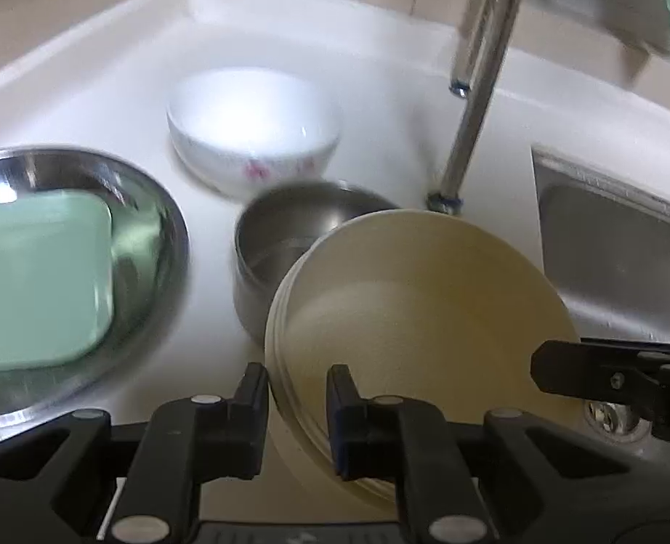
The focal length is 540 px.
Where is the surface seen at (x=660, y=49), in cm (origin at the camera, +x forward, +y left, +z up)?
(58.4, -43.3, 28.4)

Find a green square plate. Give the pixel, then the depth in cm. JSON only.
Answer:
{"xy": [1, 285], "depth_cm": 27.6}

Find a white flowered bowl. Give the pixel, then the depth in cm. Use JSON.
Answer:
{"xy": [252, 126], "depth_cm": 40.2}

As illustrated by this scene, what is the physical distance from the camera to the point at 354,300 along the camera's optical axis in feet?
0.702

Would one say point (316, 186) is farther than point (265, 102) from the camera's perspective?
No

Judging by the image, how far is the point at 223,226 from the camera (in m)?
0.364

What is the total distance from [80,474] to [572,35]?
65.8cm

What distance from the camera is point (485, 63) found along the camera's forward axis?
13.35 inches

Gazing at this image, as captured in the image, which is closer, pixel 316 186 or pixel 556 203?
pixel 316 186

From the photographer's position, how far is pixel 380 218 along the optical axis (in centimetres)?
20.3

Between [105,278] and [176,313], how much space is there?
0.150ft

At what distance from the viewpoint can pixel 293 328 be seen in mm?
191

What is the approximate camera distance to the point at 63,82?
42.8 centimetres

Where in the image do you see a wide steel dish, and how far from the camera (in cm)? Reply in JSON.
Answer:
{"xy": [147, 191], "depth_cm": 30.3}

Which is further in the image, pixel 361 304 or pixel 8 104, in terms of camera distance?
pixel 8 104

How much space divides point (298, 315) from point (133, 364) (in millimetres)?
127

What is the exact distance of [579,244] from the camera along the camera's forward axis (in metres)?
0.597

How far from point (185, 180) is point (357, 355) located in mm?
242

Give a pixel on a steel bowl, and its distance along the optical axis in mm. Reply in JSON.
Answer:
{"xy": [285, 234], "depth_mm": 334}

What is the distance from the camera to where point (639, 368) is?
0.516 ft

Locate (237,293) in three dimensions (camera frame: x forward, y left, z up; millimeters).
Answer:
(299, 54, -12)
